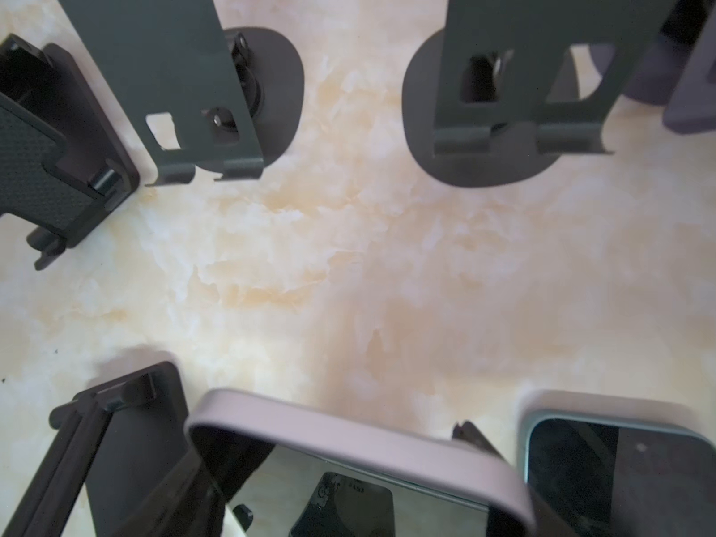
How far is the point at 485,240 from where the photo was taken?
6.03 inches

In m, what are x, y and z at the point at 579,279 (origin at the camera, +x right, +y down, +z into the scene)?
(0.103, 0.005, 0.147)

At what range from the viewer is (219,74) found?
0.118 m

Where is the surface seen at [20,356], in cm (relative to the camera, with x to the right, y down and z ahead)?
(-22.5, 5.5, 18.6)

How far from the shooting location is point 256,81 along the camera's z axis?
6.62 inches

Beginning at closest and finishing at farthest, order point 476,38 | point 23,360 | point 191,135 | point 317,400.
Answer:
point 476,38
point 191,135
point 317,400
point 23,360

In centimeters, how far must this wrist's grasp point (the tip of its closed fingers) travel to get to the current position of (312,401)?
7.0

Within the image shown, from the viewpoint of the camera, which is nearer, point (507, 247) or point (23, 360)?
point (507, 247)

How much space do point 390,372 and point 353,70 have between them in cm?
15.4

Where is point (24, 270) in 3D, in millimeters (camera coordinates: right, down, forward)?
(-225, 1, 188)

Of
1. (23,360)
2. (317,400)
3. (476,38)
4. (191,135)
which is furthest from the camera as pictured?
(23,360)

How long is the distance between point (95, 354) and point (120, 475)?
0.069m

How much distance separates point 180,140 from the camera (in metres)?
0.140

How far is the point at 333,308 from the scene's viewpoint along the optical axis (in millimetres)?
161

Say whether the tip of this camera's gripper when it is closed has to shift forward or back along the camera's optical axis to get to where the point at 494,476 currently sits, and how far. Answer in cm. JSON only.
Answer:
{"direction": "back", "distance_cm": 3.7}

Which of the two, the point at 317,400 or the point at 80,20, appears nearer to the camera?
the point at 80,20

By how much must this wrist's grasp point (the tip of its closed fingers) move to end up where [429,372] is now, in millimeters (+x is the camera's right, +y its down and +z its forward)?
(42, -2, 59)

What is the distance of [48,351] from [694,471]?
1.124 ft

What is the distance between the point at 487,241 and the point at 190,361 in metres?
0.174

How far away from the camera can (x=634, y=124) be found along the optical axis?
147 mm

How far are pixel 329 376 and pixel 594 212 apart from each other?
14.9 cm

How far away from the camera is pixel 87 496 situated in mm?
174

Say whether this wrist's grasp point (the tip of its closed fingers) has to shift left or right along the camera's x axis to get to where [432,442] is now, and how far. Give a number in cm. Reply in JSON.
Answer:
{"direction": "right", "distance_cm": 2.0}

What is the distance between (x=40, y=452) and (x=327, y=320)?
0.206m

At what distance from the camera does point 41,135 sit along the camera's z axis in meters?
0.132

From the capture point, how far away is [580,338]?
0.145 meters

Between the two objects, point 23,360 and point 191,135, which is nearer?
point 191,135
